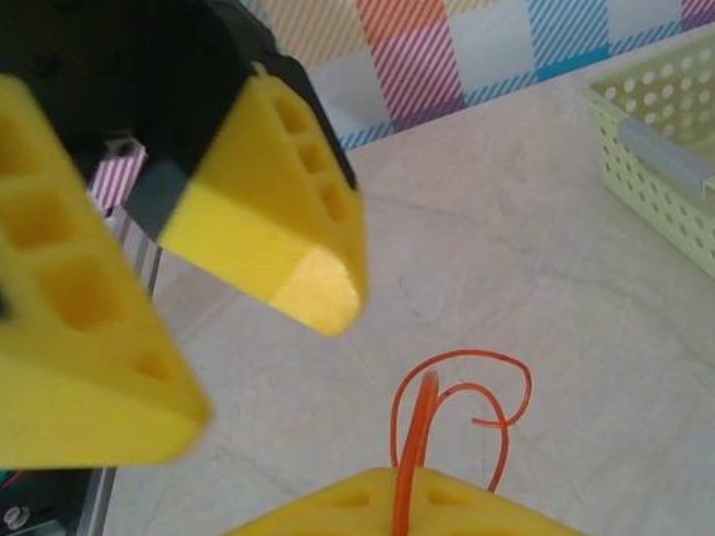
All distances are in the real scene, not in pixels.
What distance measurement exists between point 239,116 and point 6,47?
4.9cm

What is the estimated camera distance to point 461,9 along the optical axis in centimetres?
61.4

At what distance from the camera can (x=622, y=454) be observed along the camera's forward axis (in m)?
0.281

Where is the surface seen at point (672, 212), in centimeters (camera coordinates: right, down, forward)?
(19.4, -3.4, 35.3)

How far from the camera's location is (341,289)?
14.3 centimetres

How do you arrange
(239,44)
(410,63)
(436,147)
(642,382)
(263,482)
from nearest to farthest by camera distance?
(239,44) < (642,382) < (263,482) < (436,147) < (410,63)

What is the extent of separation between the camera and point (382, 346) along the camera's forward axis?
0.390 meters

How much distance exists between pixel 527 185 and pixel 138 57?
0.384 m

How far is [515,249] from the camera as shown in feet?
1.379

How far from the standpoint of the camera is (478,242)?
1.444 ft

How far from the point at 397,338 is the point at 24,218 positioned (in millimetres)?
319

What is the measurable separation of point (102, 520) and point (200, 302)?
18.5cm

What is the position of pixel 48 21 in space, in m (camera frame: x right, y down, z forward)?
(-0.058, -0.047, 0.115)

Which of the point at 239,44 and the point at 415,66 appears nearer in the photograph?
the point at 239,44

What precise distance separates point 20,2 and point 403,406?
286mm

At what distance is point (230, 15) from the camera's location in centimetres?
14.6

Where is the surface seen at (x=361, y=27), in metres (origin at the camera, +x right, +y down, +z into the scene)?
(0.004, -0.247, 0.611)

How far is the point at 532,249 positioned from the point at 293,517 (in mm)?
368

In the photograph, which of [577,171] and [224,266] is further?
[577,171]

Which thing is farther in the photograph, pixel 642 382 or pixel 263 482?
pixel 263 482

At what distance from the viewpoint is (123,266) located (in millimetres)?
91

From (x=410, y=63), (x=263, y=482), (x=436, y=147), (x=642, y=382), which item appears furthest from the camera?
(x=410, y=63)

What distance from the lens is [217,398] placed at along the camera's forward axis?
40.3 cm
